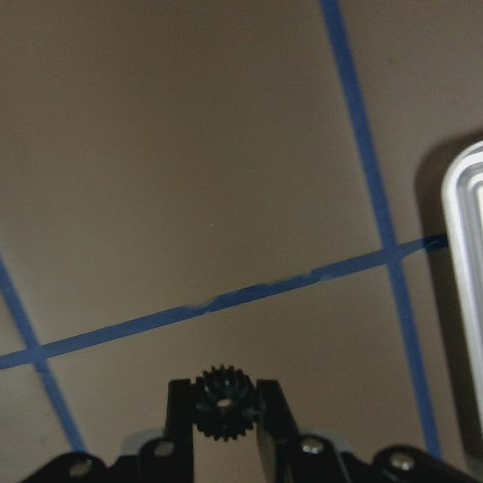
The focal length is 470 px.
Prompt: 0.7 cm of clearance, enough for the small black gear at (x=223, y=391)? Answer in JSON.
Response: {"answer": false}

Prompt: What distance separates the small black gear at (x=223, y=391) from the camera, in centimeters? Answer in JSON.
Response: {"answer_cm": 14.2}

